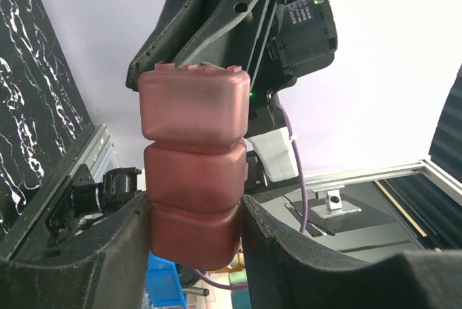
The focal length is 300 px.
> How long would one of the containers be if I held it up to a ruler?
It measures roughly 81 millimetres.
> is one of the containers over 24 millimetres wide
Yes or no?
yes
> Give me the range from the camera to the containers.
About 109 millimetres from the camera.
